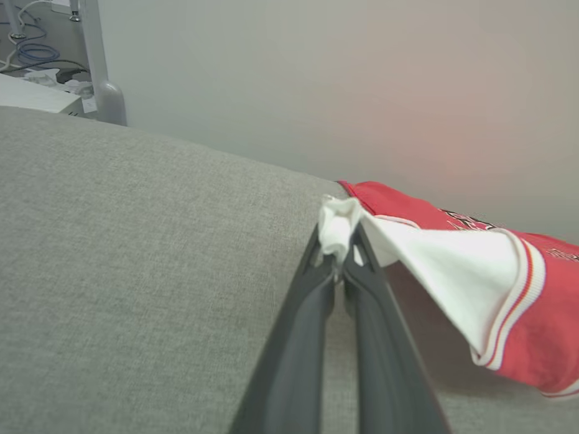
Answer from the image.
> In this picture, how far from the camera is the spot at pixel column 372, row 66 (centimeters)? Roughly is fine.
41
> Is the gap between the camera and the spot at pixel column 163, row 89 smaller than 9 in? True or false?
false
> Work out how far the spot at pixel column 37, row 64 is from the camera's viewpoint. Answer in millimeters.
909
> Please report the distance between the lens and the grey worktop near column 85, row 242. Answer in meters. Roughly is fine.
0.19
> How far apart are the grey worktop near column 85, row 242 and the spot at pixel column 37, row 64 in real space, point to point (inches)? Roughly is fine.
41
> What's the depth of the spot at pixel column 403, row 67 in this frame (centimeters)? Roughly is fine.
40
